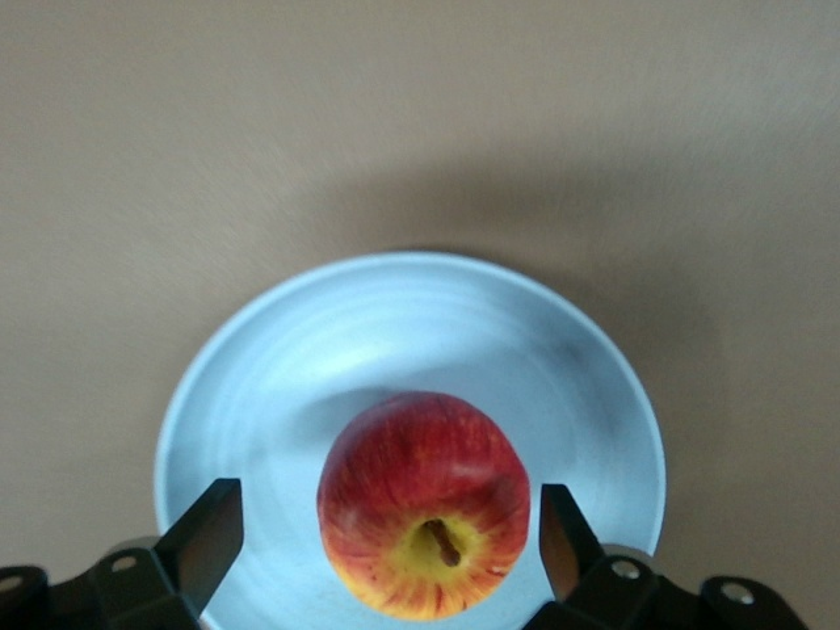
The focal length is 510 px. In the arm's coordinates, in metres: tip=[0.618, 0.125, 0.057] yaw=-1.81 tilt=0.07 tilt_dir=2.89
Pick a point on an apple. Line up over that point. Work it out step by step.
Apple: pixel (424, 492)
Going straight down, the gripper lands at: (392, 512)
Offset right in the picture ~ 0.011 m
Offset up in the picture ~ 0.014 m
Picture right, in the arm's axes = (cos(yaw), sin(yaw)) = (cos(-1.81), sin(-1.81)) = (-0.237, -0.972)
Picture up, in the arm's axes = (-sin(yaw), cos(yaw)) = (0.972, -0.237)
Move = offset right * picture right + offset up * picture up = 0.011 * (-0.237, -0.972) + 0.014 * (0.972, -0.237) = (0.011, -0.014) m
Goal = tip + move = (0.618, 0.125) + (0.011, -0.014) = (0.629, 0.111) m
Length of the move = sqrt(0.011**2 + (-0.014)**2) = 0.018 m
Lined up before moving (within 0.02 m)? 0.018 < 0.02, so yes
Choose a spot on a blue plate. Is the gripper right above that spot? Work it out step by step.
Blue plate: pixel (357, 331)
Going straight down, the gripper lands at: (392, 512)
Offset right in the picture ~ -0.015 m
Offset up in the picture ~ 0.051 m
Picture right, in the arm's axes = (cos(yaw), sin(yaw)) = (cos(-1.81), sin(-1.81)) = (-0.237, -0.972)
Picture up, in the arm's axes = (-sin(yaw), cos(yaw)) = (0.972, -0.237)
Move = offset right * picture right + offset up * picture up = -0.015 * (-0.237, -0.972) + 0.051 * (0.972, -0.237) = (0.053, 0.002) m
Goal = tip + move = (0.618, 0.125) + (0.053, 0.002) = (0.671, 0.127) m
Length of the move = sqrt(0.053**2 + 0.002**2) = 0.053 m
Lined up (within 0.02 m)? 0.053 >= 0.02, so no
